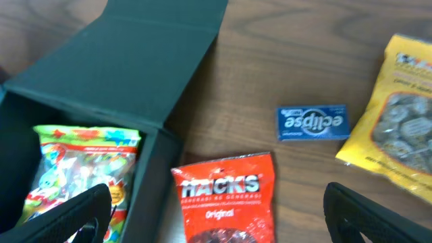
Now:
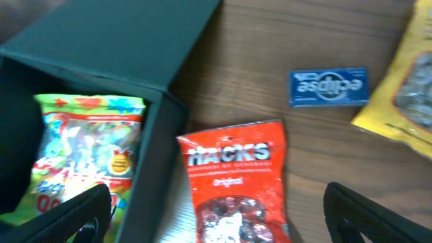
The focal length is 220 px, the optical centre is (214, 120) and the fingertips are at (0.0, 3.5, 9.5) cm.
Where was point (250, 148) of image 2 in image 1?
[240, 180]
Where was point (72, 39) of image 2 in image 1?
[75, 76]
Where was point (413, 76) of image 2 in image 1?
[388, 114]
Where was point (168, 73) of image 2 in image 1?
[164, 110]
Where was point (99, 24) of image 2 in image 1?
[100, 62]
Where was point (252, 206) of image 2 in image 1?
[243, 238]
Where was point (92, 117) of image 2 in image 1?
[88, 148]
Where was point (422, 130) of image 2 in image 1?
[399, 164]
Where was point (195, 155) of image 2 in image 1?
[188, 187]
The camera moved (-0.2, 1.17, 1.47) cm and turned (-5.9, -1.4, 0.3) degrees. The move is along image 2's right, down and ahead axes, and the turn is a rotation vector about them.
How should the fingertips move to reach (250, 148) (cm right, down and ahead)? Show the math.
In image 1: (240, 180)
Lens distortion: small
Corrected for the turn = (240, 180) rotated by (5.9, 1.4, -0.3) degrees = (245, 156)
Parallax in y = 156 - 148 = 8 px, too small to triangulate
Depth by eye ≈ 23.2 cm
Right of the camera = (x - centre x) · depth / focal length = (250 - 214) · 23.2 / 220 = 3.8 cm
Down from the camera = (y - centre y) · depth / focal length = (148 - 120) · 23.2 / 220 = 3.0 cm
Offset = (right, down, depth) - fingertips = (3.8, 3.0, 23.2) - (0.0, 3.5, 9.5) = (3.8, -0.5, 13.7) cm
Between the fingers? no
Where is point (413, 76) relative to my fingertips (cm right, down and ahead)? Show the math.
In image 1: (388, 114)
Lens distortion: small
Corrected for the turn = (388, 114) rotated by (5.9, 1.4, -0.3) degrees = (398, 90)
Parallax in x = 398 - 413 = -15 px
Pixels from centre = 398 - 214 = 184 px
Depth = (focal length · move right - pixels from centre · move ahead) / parallax = (220 · (-0.2) - 184 · 1.47) / (-15) = (-44 - 270.48) / (-15) = -314.48 / (-15) = 21.0 cm
Right of the camera ≈ 19.3 cm
Down from the camera ≈ -4.2 cm
Offset = (right, down, depth) - fingertips = (19.3, -4.2, 21.0) - (0.0, 3.5, 9.5) = (19.3, -7.7, 11.5) cm
Between the fingers? no
